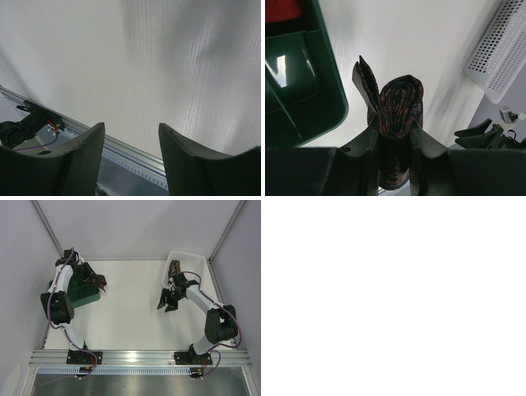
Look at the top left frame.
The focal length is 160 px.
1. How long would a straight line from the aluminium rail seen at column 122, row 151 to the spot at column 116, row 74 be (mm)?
256 millimeters
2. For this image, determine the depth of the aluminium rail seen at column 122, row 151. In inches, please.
17.8 inches
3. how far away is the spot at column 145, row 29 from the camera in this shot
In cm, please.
19.6 centimeters
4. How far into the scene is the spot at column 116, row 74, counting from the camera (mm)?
273 millimeters
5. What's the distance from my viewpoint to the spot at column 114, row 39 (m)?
0.229 meters
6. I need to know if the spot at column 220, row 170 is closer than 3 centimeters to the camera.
nope
